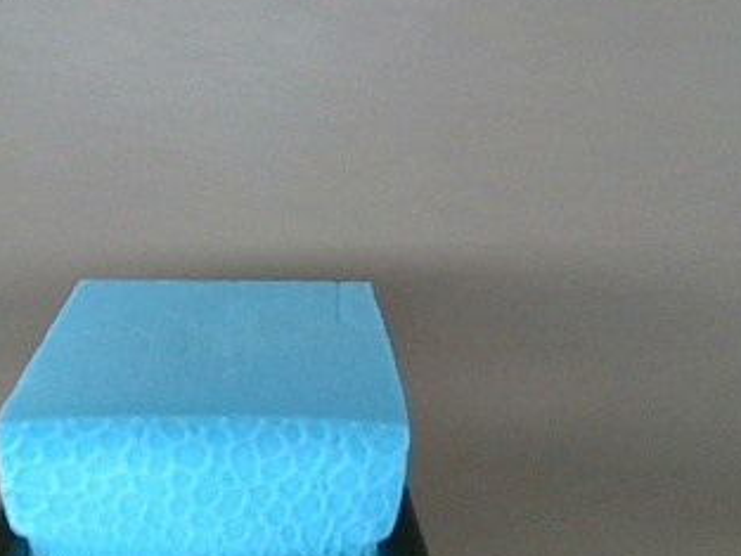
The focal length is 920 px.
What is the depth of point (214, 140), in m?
0.279
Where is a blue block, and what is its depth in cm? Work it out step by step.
Pixel: (200, 438)
Endpoints: (5, 511), (396, 511)
Size in the image = 396 - 5 = 391 px
Real size ≈ 6.1 cm
Depth = focal length * real size / size in the image = 920 * 6.1 / 391 = 14.4 cm
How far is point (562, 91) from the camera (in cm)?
27.9
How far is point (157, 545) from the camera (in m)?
0.143
